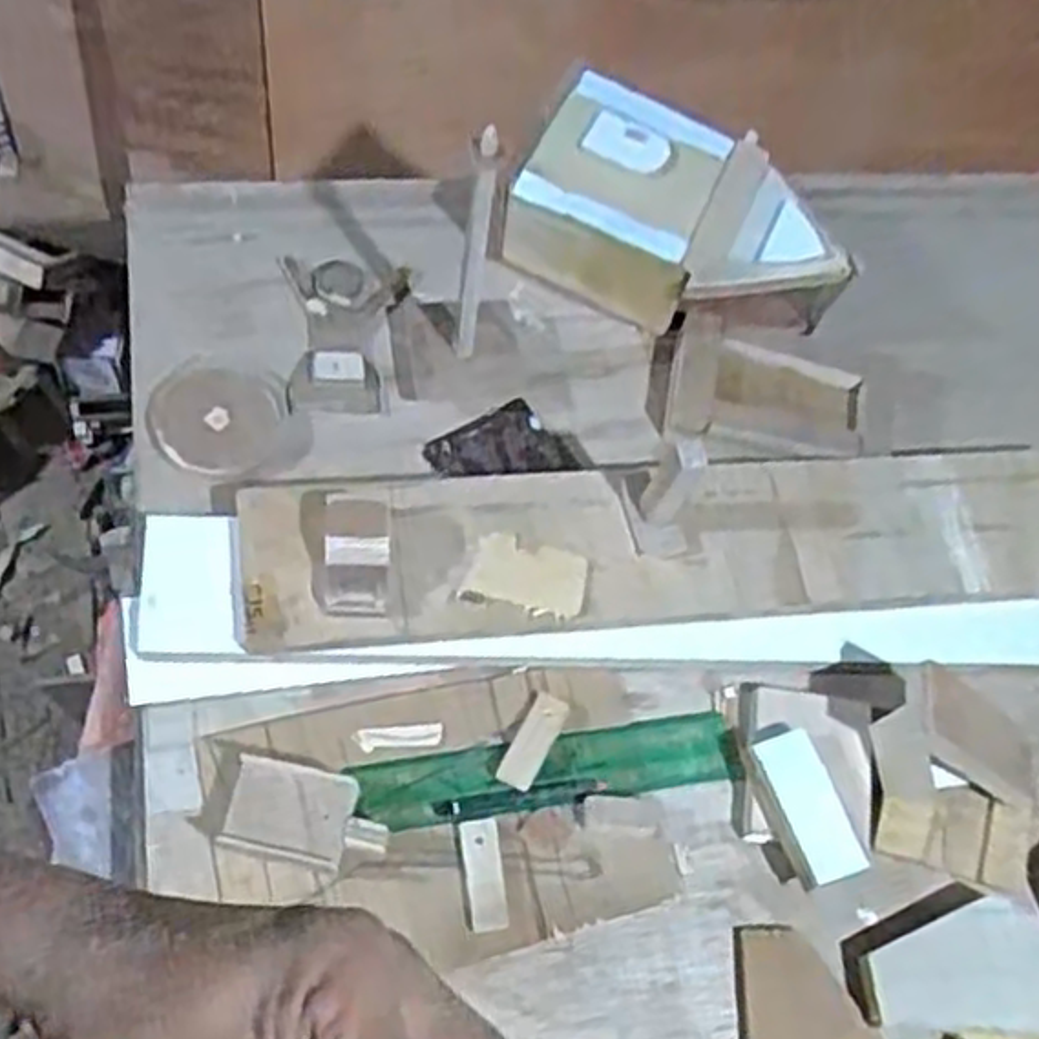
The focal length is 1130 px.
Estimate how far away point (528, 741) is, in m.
0.733
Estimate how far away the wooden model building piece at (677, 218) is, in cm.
84.4
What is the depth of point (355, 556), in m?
0.694
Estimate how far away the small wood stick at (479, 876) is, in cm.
69.9
